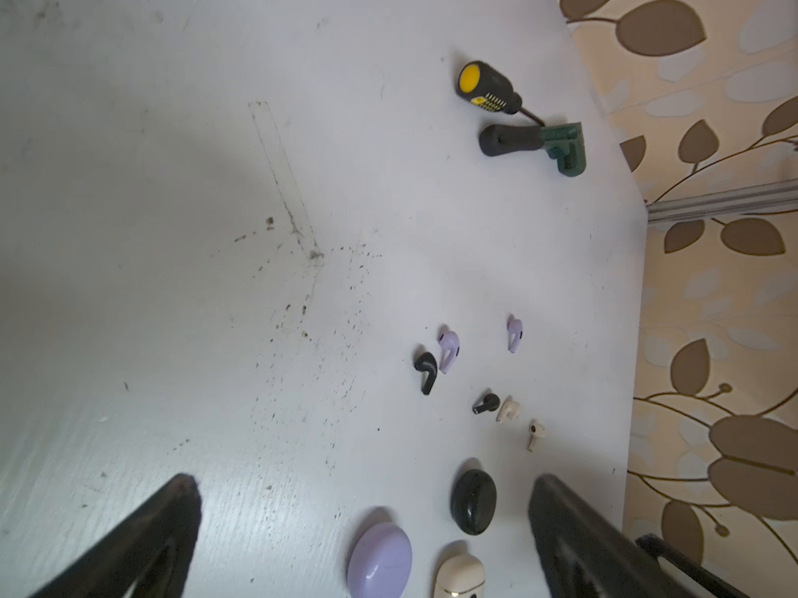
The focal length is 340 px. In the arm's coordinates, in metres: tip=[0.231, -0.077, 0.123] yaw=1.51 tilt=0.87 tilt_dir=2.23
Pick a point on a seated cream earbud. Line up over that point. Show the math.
Seated cream earbud: at (510, 410)
Going straight down, the gripper lands at: (226, 420)
Offset right in the image ~ 0.283 m
Offset up in the image ~ -0.038 m (as if seen from straight overhead; perspective puts the point's pixel above the landing spot)
Image right, in the arm's axes = (cos(yaw), sin(yaw)) = (cos(1.51), sin(1.51)) = (0.061, 0.998)
Image up, in the arm's axes = (-sin(yaw), cos(yaw)) = (-0.998, 0.061)
Move = offset right * image right + offset up * image up = 0.283 * (0.061, 0.998) + (-0.038) * (-0.998, 0.061) = (0.055, 0.280) m
Goal = tip + move = (0.231, -0.077) + (0.055, 0.280) = (0.286, 0.203) m
Distance to move = sqrt(0.055**2 + 0.280**2) = 0.285 m
Lined up before the move (within 0.02 m)? 0.285 >= 0.02, so no
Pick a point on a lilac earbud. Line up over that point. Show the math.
Lilac earbud: at (449, 341)
Going straight down, the gripper lands at: (226, 420)
Offset right in the image ~ 0.172 m
Offset up in the image ~ 0.032 m
Image right, in the arm's axes = (cos(yaw), sin(yaw)) = (cos(1.51), sin(1.51)) = (0.061, 0.998)
Image up, in the arm's axes = (-sin(yaw), cos(yaw)) = (-0.998, 0.061)
Move = offset right * image right + offset up * image up = 0.172 * (0.061, 0.998) + 0.032 * (-0.998, 0.061) = (-0.021, 0.174) m
Goal = tip + move = (0.231, -0.077) + (-0.021, 0.174) = (0.210, 0.097) m
Distance to move = sqrt((-0.021)**2 + 0.174**2) = 0.175 m
Lined up before the move (within 0.02 m)? 0.175 >= 0.02, so no
